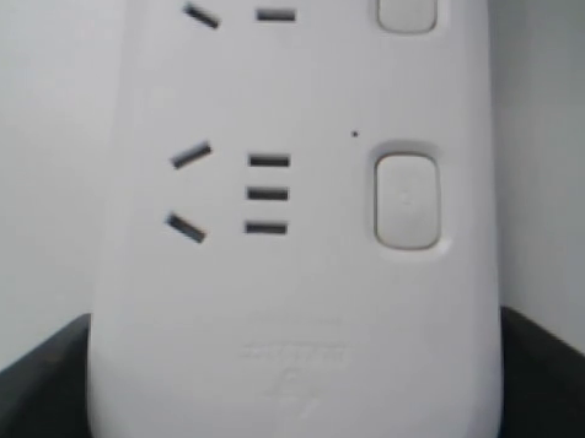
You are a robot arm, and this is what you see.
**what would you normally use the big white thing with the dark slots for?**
it's used for plugging in electrical devices to give them power.

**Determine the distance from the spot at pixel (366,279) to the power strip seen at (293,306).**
1.3 cm

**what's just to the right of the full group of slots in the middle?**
a white rounded rectangular button is to the right of the slots.

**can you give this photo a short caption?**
close-up of a white power strip

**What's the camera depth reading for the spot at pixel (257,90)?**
10.8 cm

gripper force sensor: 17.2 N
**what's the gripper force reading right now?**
the gripper force sensor reads 17.2 N.

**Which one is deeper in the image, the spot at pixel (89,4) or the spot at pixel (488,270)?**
The spot at pixel (89,4)

